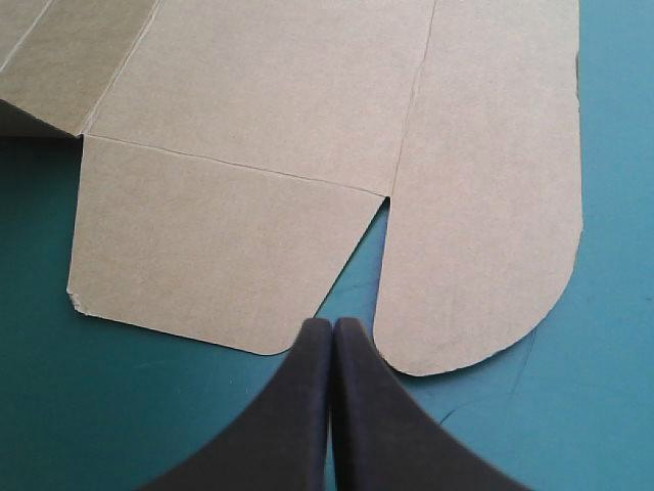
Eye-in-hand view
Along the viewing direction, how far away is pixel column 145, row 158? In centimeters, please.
26.5 centimeters, roughly.

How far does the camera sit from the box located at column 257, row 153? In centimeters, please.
Maybe 26.2 centimeters.

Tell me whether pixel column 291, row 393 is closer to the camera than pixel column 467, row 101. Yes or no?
yes

